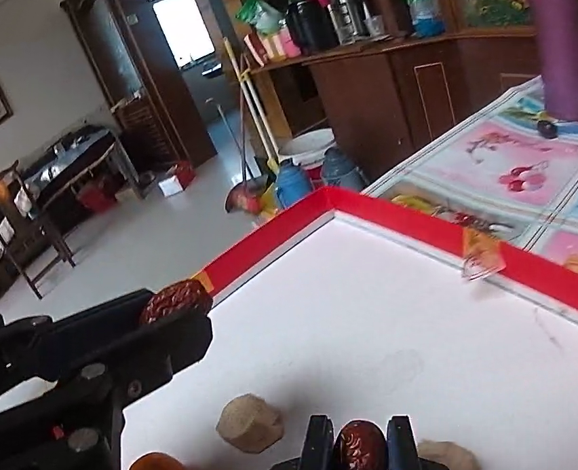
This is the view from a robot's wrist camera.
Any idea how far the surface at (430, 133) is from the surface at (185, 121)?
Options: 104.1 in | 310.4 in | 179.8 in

104.1 in

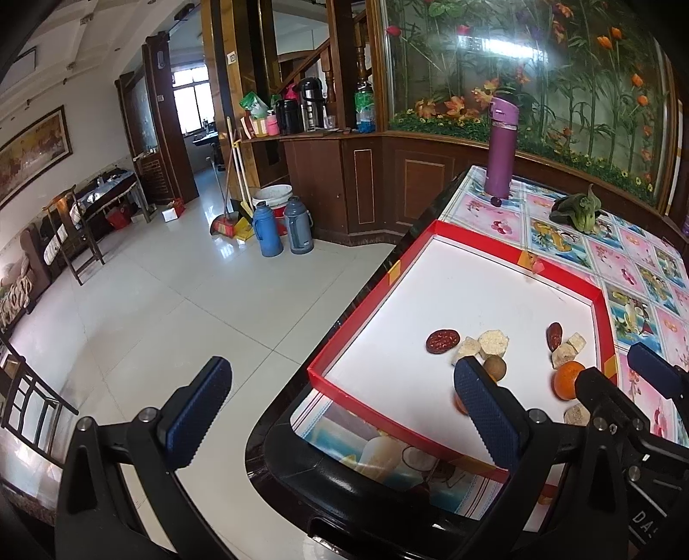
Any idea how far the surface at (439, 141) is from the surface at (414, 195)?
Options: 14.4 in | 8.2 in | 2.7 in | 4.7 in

14.4 in

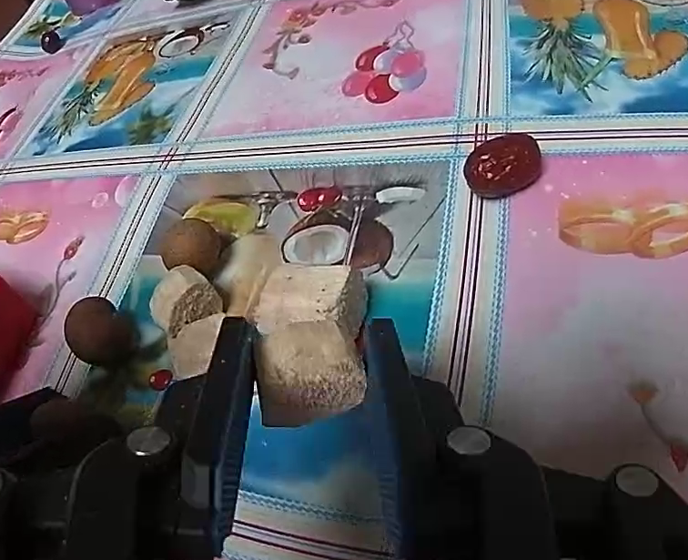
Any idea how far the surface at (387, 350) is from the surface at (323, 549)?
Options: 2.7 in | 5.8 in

2.7 in

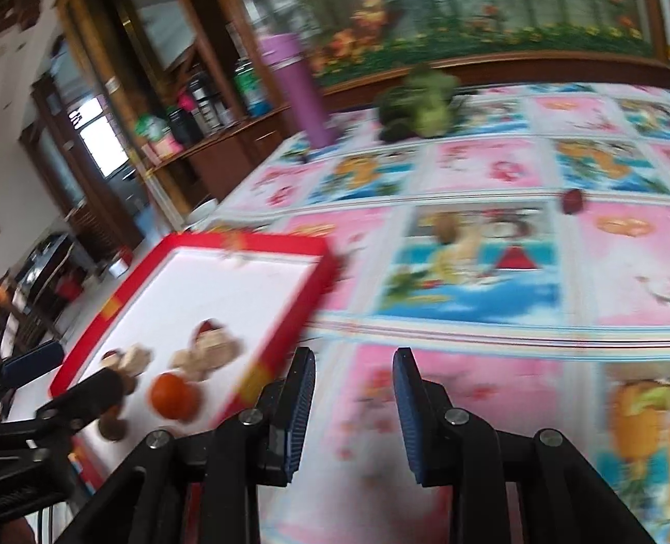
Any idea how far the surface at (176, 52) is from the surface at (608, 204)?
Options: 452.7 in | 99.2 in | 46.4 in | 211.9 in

211.9 in

